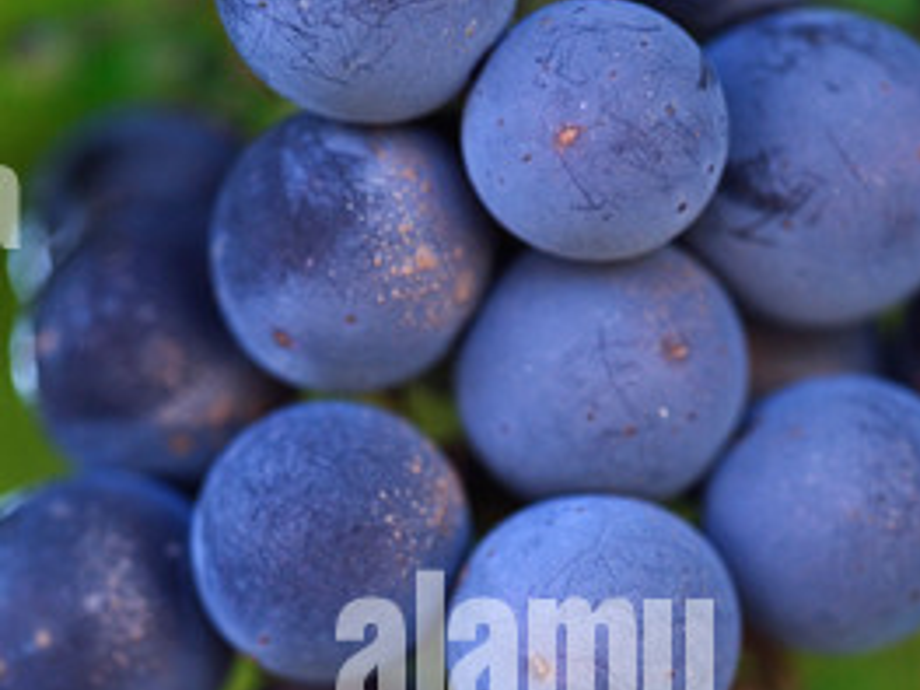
the ripe cabernet sauvignon grape at pixel column 834, row 169 distance from lens: 11.3 centimeters
